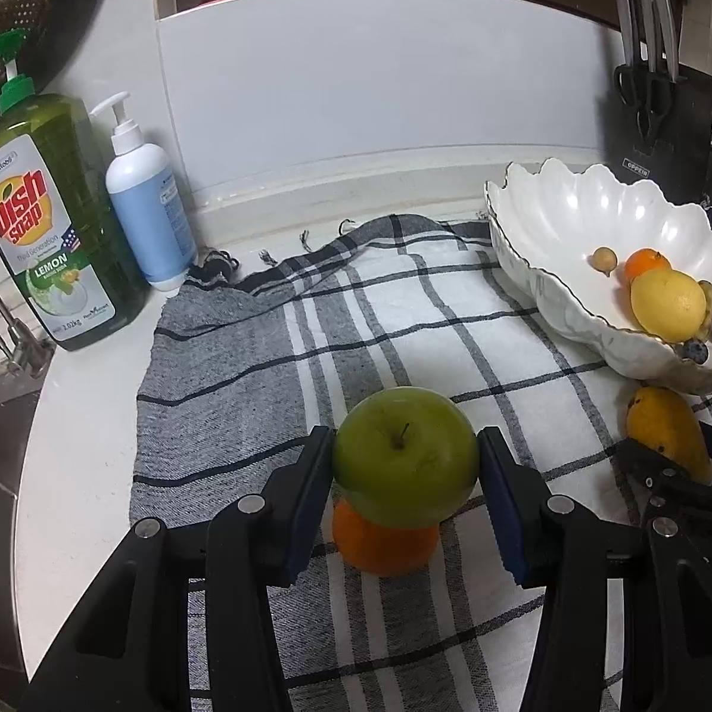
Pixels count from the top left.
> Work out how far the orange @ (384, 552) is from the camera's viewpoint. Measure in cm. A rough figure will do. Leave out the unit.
13
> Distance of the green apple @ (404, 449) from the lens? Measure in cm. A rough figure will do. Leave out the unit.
10
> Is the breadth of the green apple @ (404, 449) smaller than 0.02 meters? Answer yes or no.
No.
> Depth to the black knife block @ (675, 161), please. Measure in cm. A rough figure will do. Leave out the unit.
31
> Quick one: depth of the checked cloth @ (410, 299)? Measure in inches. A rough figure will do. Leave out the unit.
11
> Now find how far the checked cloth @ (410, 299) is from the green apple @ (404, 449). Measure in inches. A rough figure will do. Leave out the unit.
7
